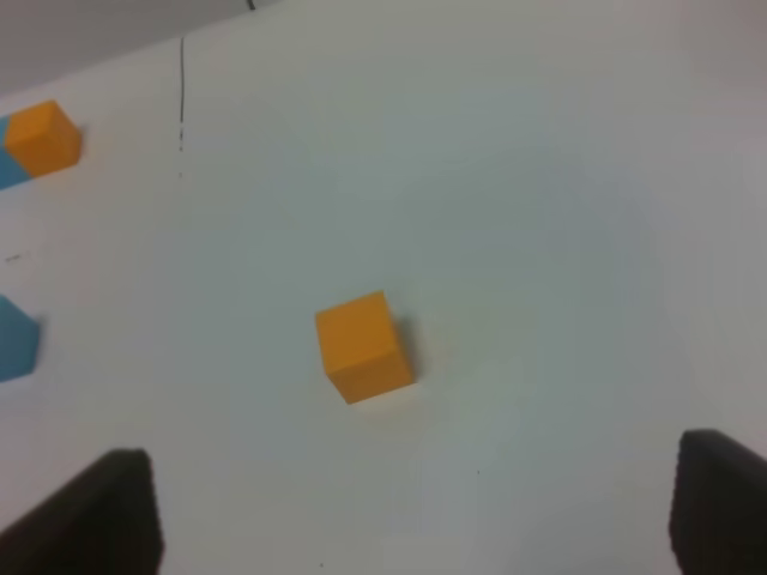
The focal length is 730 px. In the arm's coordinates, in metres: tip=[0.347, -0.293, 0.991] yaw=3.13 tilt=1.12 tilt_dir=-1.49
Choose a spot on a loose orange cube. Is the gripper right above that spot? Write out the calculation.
Loose orange cube: at (362, 347)
Spot straight below the gripper: below the picture
Offset right in the picture ≈ -0.043 m
Offset up in the picture ≈ 0.170 m
Picture right, in the arm's axes = (cos(yaw), sin(yaw)) = (cos(3.13), sin(3.13)) = (-1.000, 0.012)
Picture up, in the arm's axes = (-sin(yaw), cos(yaw)) = (-0.012, -1.000)
Move = offset right × picture right + offset up × picture up = -0.043 × (-1.000, 0.012) + 0.170 × (-0.012, -1.000) = (0.041, -0.171) m
Target = tip + move = (0.347, -0.293) + (0.041, -0.171) = (0.388, -0.464) m
Distance to move = √(0.041² + (-0.171)²) = 0.176 m
Lined up (within 0.02 m)? 0.176 ≥ 0.02, so no
